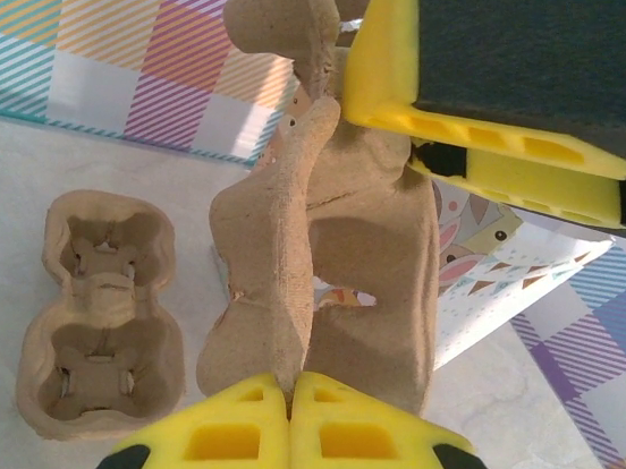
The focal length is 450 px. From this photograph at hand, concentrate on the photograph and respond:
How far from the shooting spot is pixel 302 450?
0.206ft

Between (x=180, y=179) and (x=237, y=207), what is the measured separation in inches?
17.79

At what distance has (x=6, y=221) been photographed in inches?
14.73

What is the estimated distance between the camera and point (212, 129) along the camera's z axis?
58.3 centimetres

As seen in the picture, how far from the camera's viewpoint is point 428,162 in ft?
0.463

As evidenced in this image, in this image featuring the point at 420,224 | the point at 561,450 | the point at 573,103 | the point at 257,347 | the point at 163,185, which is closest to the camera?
the point at 573,103

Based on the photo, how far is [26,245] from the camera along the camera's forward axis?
36.9cm

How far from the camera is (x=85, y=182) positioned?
17.68 inches

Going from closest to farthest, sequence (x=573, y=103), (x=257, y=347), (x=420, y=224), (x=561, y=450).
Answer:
(x=573, y=103) < (x=257, y=347) < (x=420, y=224) < (x=561, y=450)

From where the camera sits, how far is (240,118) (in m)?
0.586

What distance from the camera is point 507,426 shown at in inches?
20.76

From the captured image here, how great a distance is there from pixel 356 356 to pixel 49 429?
20.6 centimetres

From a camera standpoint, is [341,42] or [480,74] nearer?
[480,74]

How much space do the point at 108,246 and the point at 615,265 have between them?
0.671 meters

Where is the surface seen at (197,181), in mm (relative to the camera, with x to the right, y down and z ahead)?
(-142, -65, 542)

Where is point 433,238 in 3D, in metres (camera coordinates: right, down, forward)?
(0.042, 0.001, 0.158)

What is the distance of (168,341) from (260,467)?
0.289 meters

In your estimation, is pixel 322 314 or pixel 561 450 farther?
pixel 561 450

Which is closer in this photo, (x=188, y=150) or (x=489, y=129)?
(x=489, y=129)

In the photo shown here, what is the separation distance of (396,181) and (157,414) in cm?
23.5

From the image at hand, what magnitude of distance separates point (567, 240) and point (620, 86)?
0.696 feet

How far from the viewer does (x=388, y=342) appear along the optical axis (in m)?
0.156

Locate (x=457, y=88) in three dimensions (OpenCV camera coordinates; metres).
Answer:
(0.023, -0.023, 0.072)
